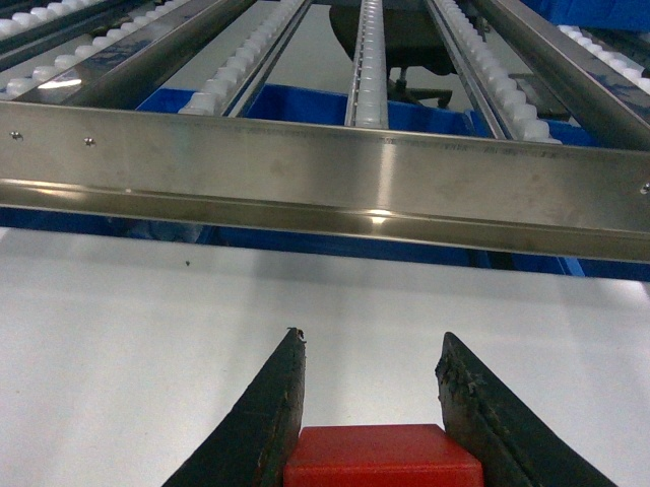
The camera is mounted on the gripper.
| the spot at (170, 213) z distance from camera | 32.9 cm |
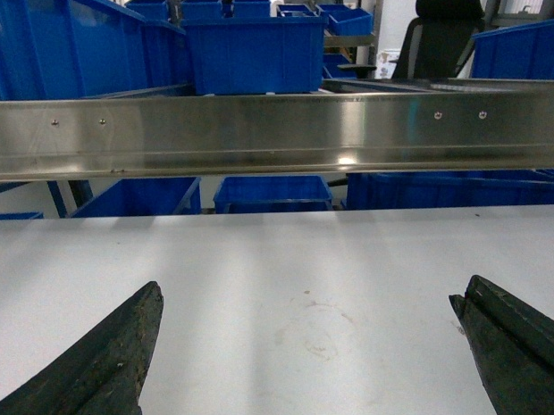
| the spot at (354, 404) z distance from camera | 28.2 cm |
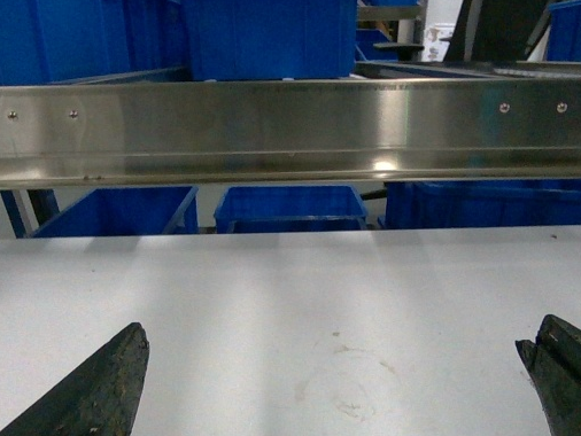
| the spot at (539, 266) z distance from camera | 47.7 cm |
